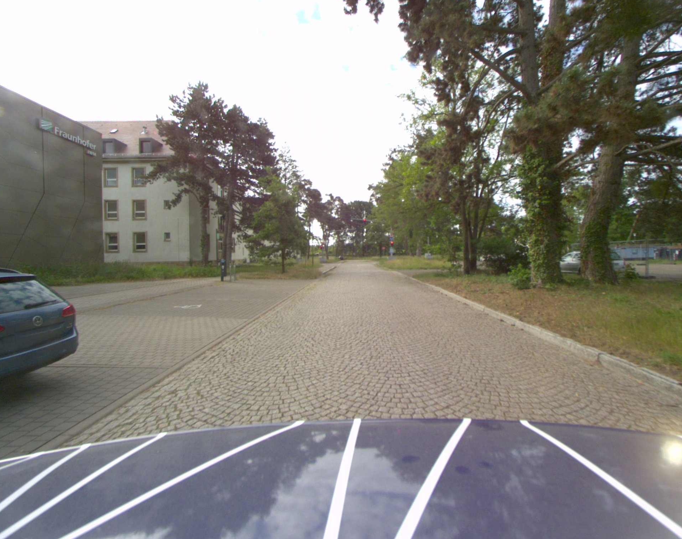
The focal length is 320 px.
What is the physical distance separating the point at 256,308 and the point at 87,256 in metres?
17.9

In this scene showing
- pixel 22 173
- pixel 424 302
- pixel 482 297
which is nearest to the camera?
pixel 482 297

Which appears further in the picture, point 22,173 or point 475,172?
point 22,173

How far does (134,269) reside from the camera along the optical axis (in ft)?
68.7

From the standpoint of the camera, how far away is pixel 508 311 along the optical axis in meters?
7.96

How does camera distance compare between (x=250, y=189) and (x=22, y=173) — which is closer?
(x=22, y=173)

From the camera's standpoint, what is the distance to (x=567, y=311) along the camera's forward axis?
7004 millimetres

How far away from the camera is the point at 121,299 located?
12702 mm

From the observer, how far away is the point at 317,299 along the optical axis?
12639mm

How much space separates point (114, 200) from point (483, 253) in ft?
121

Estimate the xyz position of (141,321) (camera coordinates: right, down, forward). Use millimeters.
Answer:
(-5268, 1357, 9018)

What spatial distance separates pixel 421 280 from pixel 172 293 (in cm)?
1218

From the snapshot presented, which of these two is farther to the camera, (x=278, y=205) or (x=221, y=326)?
(x=278, y=205)

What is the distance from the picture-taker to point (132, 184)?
35.3m

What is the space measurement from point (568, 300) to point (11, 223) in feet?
81.1

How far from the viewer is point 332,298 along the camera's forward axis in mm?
12474

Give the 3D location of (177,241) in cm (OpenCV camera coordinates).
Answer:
(-1711, -298, 3540)

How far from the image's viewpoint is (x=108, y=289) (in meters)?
16.0

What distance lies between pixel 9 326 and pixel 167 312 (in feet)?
22.5

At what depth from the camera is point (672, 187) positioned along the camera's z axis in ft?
38.1

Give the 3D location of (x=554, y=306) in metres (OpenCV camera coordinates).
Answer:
(5.21, 0.90, 7.64)

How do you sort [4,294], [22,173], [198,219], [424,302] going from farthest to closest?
[198,219], [22,173], [424,302], [4,294]

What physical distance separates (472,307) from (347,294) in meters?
5.43
